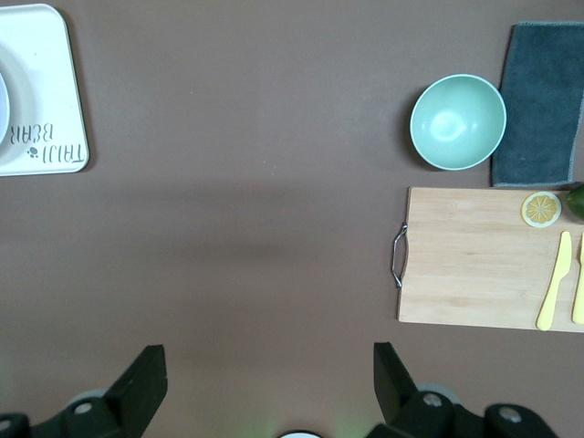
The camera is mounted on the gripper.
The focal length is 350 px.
How much distance separates the camera from the spot at pixel (356, 235)?
=> Its depth is about 603 millimetres.
distance camera the spot at pixel (557, 195)
=> Looks like 549 millimetres.
410 millimetres: is the spot at pixel (193, 172) farther than that from the camera?
=> yep
How far away does the spot at pixel (446, 77) sit from the point where this was shot?
=> About 494 millimetres.
I'd like the distance from the camera to the spot at pixel (556, 234).
=> I'd estimate 563 millimetres.
Estimate how far from the lens the spot at pixel (419, 295) is.
=> I'd say 604 millimetres.
Please give distance of the spot at pixel (557, 195) from the spot at pixel (419, 295).
=> Close to 266 millimetres.
Find the distance between the spot at pixel (351, 357) and the camera.
=> About 649 millimetres from the camera.
